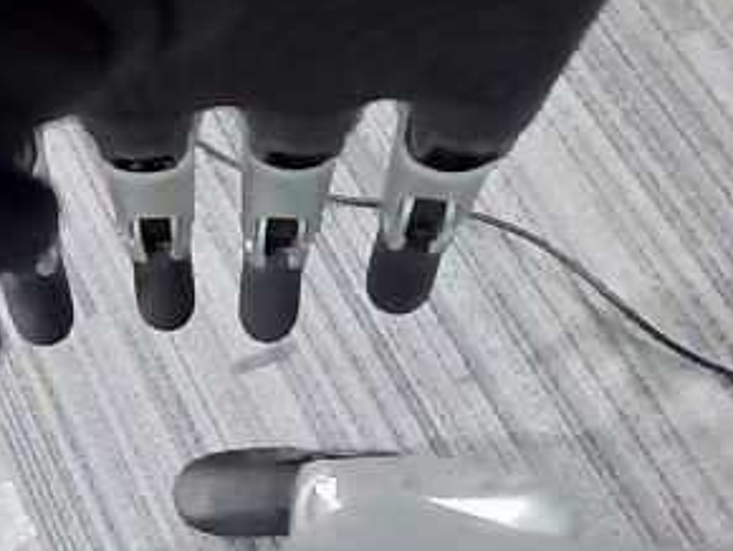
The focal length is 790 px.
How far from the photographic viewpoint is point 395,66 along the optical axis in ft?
0.319

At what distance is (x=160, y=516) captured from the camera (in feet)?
2.006

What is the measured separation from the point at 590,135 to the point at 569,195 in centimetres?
5.2

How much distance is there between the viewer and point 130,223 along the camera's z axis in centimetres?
17.9

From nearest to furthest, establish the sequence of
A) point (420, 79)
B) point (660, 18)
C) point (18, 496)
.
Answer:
point (420, 79) < point (18, 496) < point (660, 18)

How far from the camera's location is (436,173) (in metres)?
0.156

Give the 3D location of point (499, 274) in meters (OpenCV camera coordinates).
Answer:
(0.100, 0.001, 0.676)

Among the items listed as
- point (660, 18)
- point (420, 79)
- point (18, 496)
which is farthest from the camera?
point (660, 18)

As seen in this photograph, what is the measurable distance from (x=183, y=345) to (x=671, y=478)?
379mm

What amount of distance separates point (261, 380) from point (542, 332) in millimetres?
219

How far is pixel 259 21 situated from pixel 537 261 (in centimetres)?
61.4

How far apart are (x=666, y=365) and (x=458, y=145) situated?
1.876 feet

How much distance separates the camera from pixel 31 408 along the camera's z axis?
631 millimetres

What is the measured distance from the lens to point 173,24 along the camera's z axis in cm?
7.5

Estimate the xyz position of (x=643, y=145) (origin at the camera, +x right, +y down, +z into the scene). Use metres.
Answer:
(0.208, -0.097, 0.713)

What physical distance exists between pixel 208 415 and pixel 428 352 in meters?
0.182

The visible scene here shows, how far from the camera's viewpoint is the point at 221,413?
636 millimetres

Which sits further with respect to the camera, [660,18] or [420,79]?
[660,18]

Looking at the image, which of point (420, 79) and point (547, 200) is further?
point (547, 200)

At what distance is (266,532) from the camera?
57.0 centimetres

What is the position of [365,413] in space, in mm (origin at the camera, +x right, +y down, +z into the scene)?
(0, 109, 641)

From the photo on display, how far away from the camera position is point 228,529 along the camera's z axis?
0.581 meters
